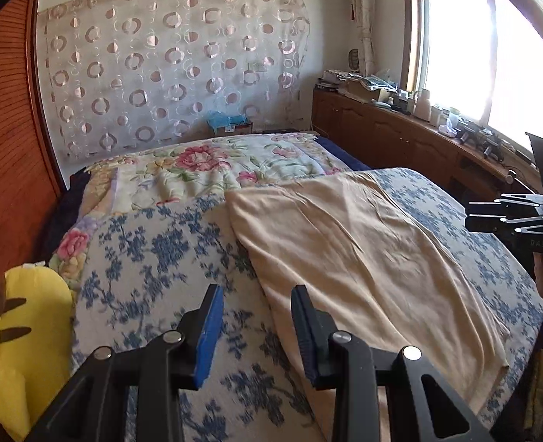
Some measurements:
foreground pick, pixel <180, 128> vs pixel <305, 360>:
pixel <305, 360>
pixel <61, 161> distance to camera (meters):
1.39
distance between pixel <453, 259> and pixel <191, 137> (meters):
1.99
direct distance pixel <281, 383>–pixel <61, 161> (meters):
2.26
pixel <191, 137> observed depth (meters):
1.85
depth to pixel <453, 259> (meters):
0.25
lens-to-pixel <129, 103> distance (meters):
1.46
